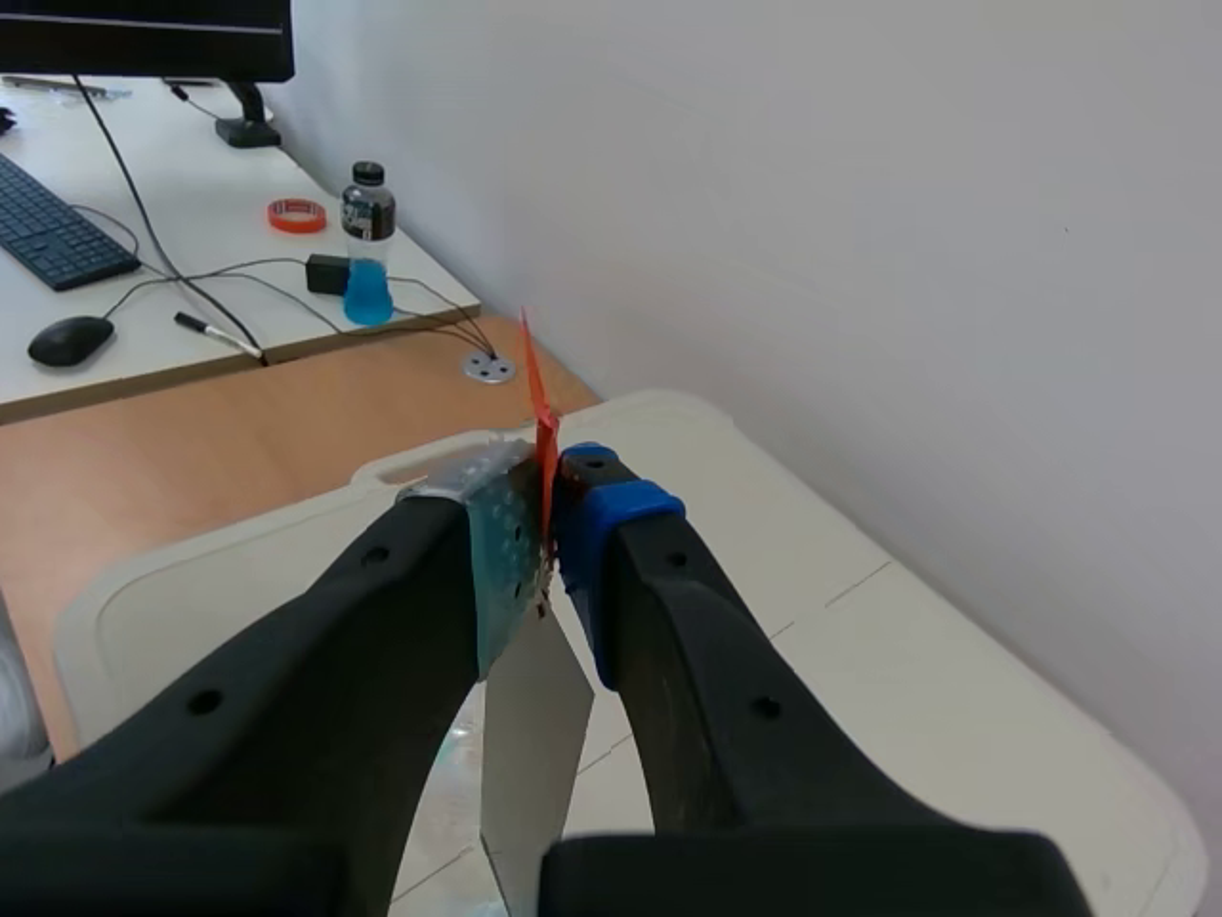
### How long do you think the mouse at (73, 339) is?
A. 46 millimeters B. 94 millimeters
B

